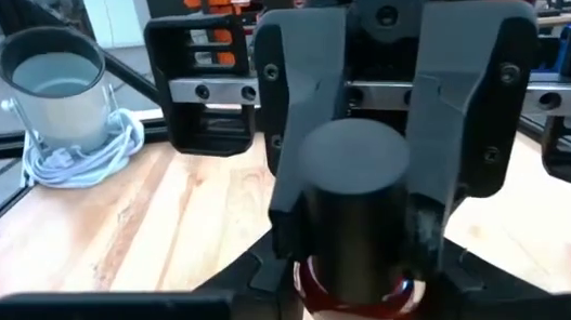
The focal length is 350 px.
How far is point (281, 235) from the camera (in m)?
0.071
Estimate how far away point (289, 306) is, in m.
0.068
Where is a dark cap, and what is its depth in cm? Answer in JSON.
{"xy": [355, 209], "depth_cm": 5.5}
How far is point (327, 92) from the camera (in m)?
0.088
